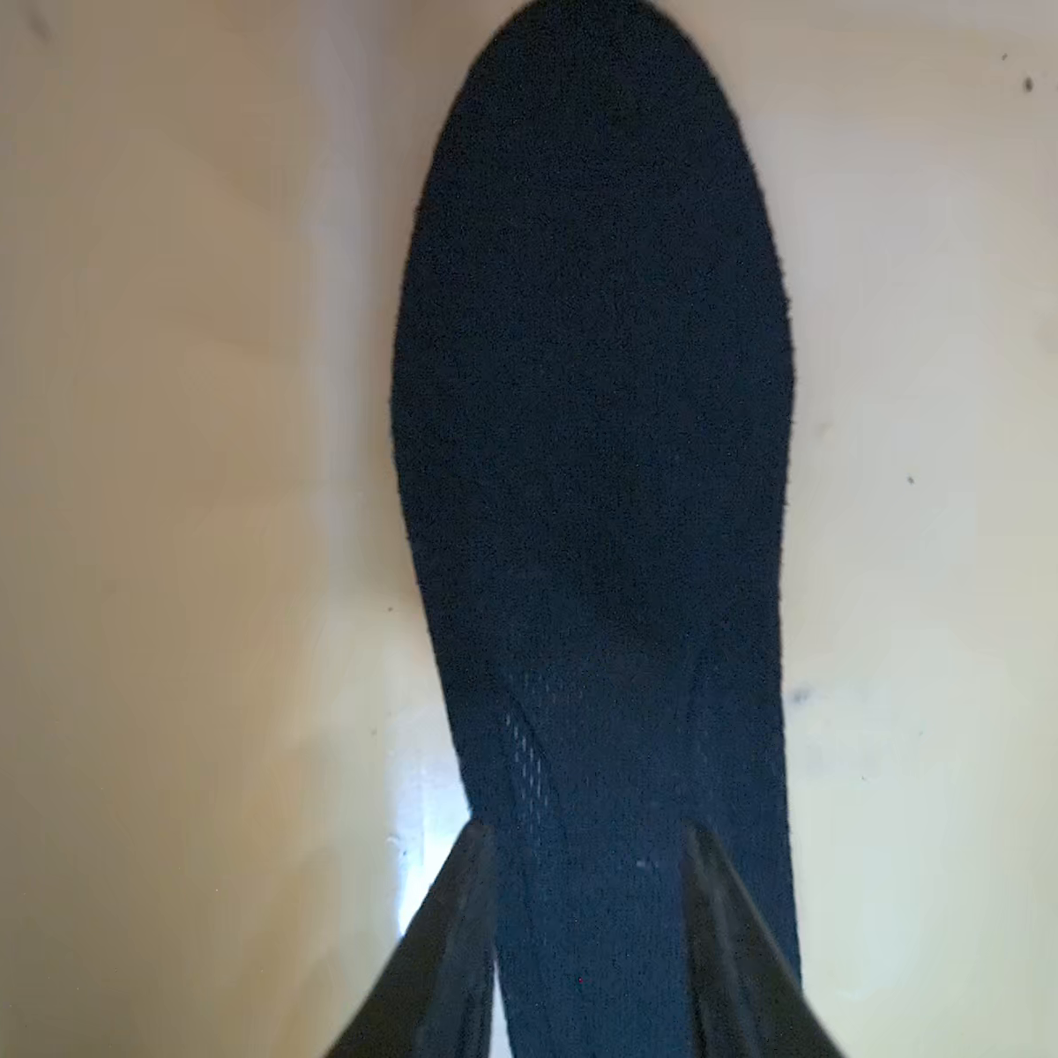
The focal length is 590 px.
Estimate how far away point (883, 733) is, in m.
0.137
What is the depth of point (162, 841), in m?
0.083
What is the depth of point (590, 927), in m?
0.123
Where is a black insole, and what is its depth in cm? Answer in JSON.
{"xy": [595, 339], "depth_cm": 10.7}
